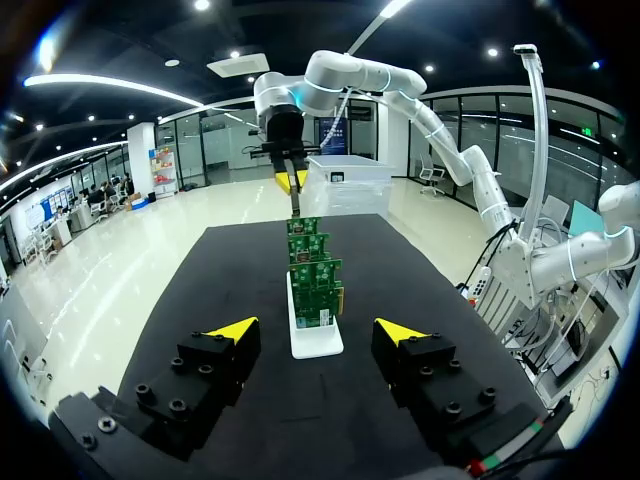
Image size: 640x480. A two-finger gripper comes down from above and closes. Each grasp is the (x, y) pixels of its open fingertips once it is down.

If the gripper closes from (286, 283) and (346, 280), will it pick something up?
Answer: Yes

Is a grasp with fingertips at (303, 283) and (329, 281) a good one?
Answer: No

